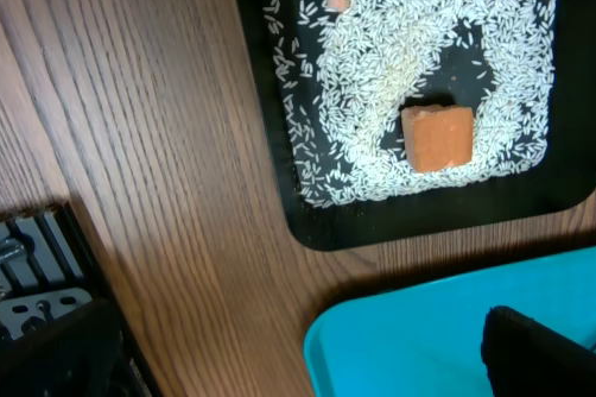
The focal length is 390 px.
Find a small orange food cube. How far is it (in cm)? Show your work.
Location: (441, 138)
Edges: (404, 139), (473, 139)
Span in the image = 473 - 404 = 69 px
Physical span ≈ 4.0 cm
Distance from the camera = focal length × physical span / span in the image = 390 × 4.0 / 69 = 22.6 cm
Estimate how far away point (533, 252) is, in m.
0.29
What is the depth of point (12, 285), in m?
0.26
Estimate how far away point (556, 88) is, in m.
0.24
